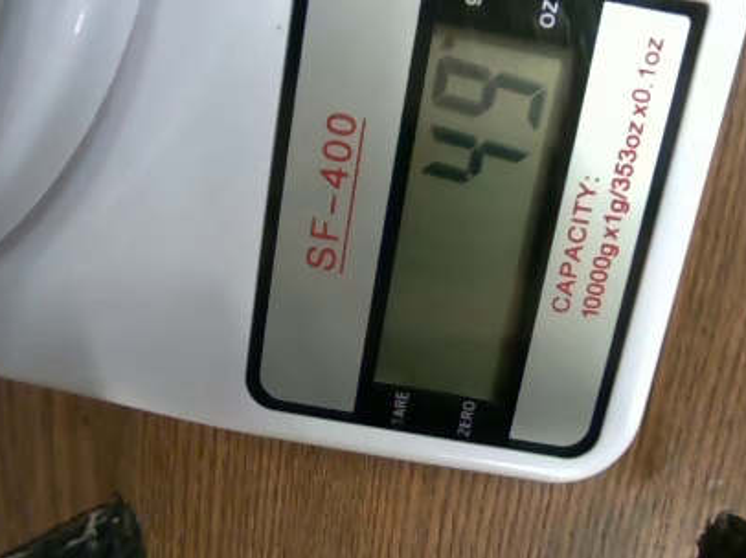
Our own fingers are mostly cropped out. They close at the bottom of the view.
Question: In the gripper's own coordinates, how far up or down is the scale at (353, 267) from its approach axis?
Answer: You'd move 4.2 centimetres up.

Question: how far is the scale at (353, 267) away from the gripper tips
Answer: About 4.5 centimetres straight-line.

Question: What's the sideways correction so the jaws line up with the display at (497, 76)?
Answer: About 1.0 centimetres to the right.

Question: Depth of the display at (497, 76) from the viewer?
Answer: Around 8.3 centimetres.

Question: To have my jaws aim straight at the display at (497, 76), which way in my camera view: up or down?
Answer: Up from the camera's view.

